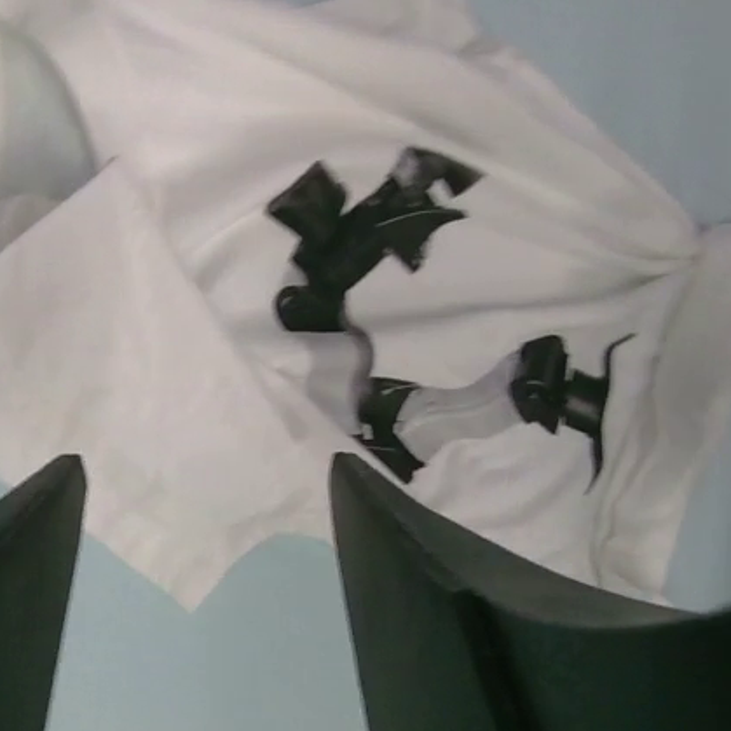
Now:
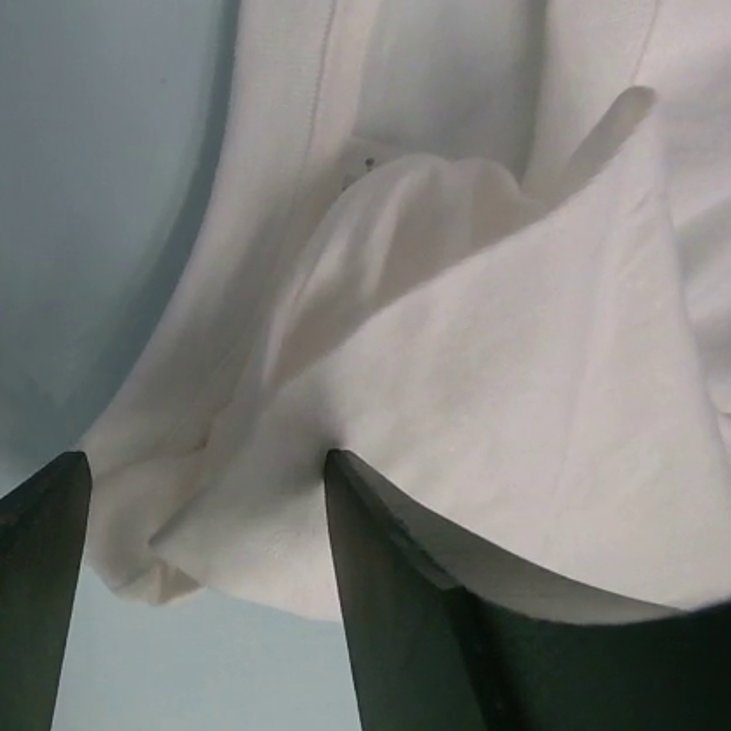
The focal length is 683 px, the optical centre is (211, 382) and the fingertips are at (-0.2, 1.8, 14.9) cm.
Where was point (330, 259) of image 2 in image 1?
out of view
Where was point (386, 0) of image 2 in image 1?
[7, 129]
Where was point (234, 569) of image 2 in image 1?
out of view
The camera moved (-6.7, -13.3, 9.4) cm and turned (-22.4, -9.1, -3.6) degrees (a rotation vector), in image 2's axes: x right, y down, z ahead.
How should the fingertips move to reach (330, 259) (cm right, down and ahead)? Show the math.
Same point in image 1: out of view, so can't triangulate
Estimated depth: about 13.2 cm
Right of the camera = (x - centre x) * depth / focal length = (330 - 211) * 13.2 / 683 = 2.3 cm
Down from the camera = (y - centre y) * depth / focal length = (259 - 382) * 13.2 / 683 = -2.4 cm
Offset = (right, down, depth) - fingertips = (2.3, -2.4, 13.2) - (-0.2, 1.8, 14.9) = (2.5, -4.2, -1.7) cm
Between the fingers? no
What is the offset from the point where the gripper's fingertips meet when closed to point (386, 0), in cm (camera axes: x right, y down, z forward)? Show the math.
Same point in image 1: (7, 129)
Lens distortion: small
Corrected for the turn = (7, 129) rotated by (22.4, 9.1, 3.6) degrees = (113, -243)
Shift in x = 113 - 386 = -273 px
Pixels from centre = 113 - 211 = -98 px
Depth = (focal length * move right - pixels from centre * move ahead) / shift = (683 * (-6.7) - (-98) * 9.4) / (-273) = (-4576.1 - (-921.2)) / (-273) = -3654.9 / (-273) = 13.4 cm
Right of the camera = (x - centre x) * depth / focal length = (386 - 211) * 13.4 / 683 = 3.4 cm
Down from the camera = (y - centre y) * depth / focal length = (0 - 382) * 13.4 / 683 = -7.5 cm
Offset = (right, down, depth) - fingertips = (3.4, -7.5, 13.4) - (-0.2, 1.8, 14.9) = (3.6, -9.3, -1.5) cm
Between the fingers? no
